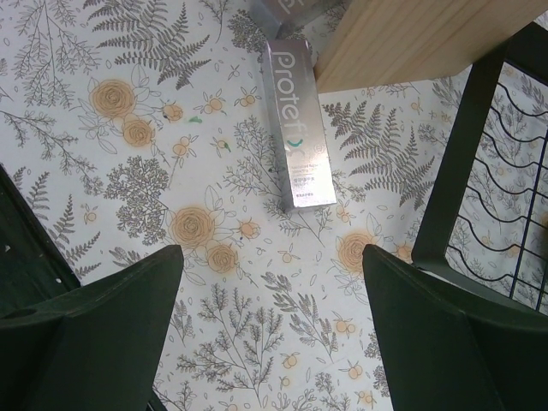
Query: Do we move right or left to line up with the shiny silver box at (297, 141)?
Options: left | right
Result: right
Query: Going 0.2 metres along the direction the fingers point: short of the shiny silver box at (297, 141) still?
Options: Yes | No
Result: No
